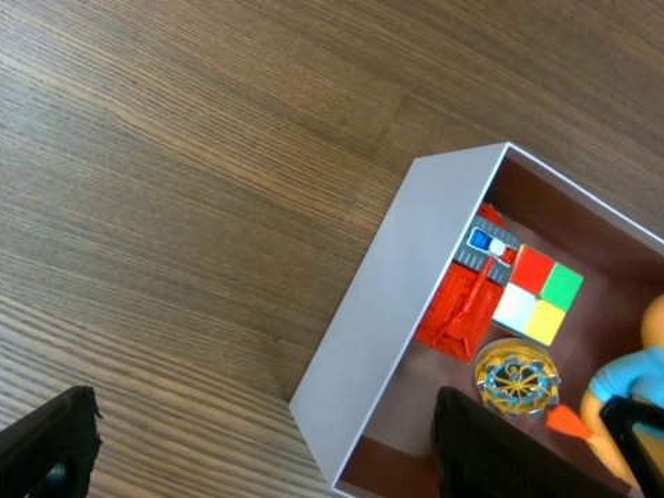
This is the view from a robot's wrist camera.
Check: the multicoloured puzzle cube at <545, 282> lies to the left of the end effector? Answer yes or no. no
How far does the hand have to reach forward to get level with the multicoloured puzzle cube at <545, 282> in millimeters? 163
